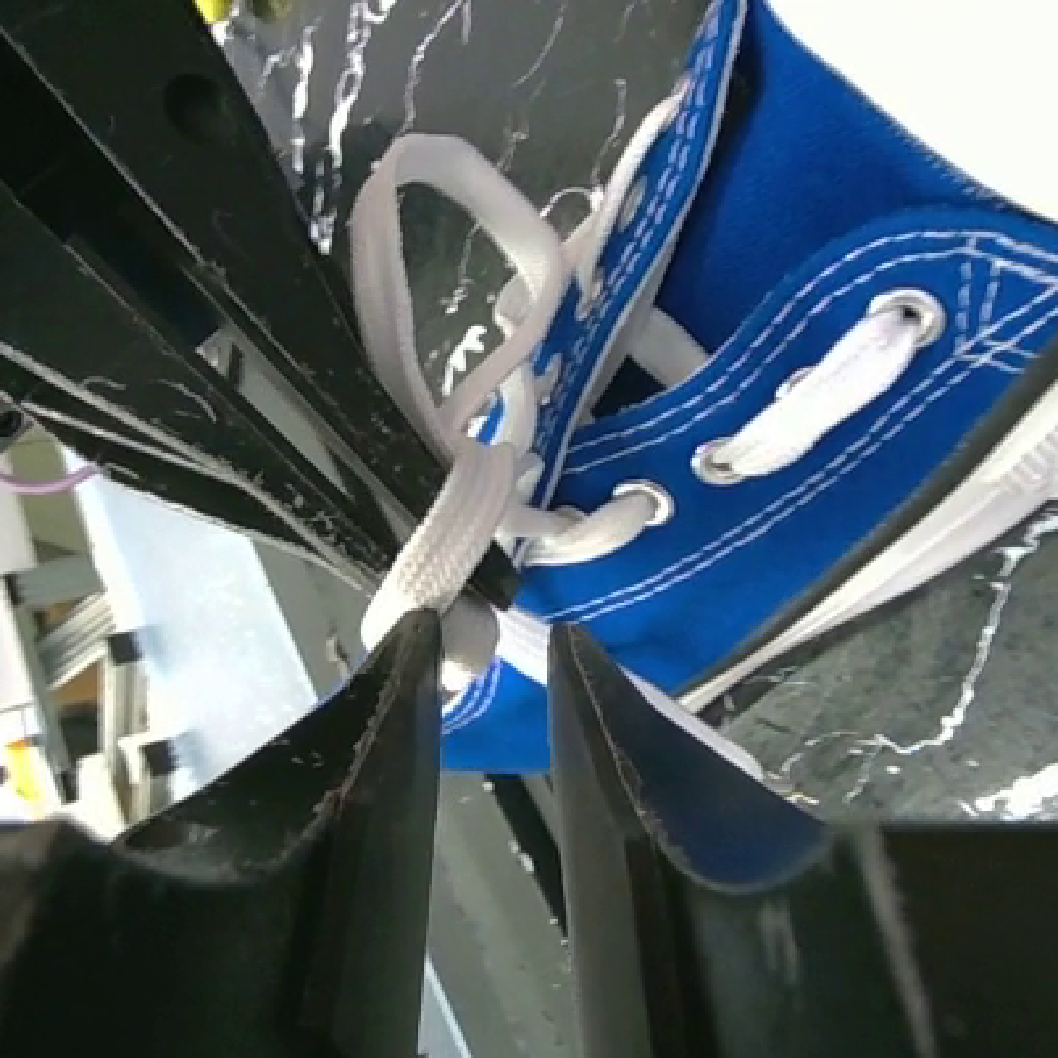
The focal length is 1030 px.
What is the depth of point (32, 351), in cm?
12.8
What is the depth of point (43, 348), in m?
0.128
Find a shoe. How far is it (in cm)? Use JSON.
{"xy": [980, 164], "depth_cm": 12.1}
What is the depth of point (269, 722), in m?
0.580
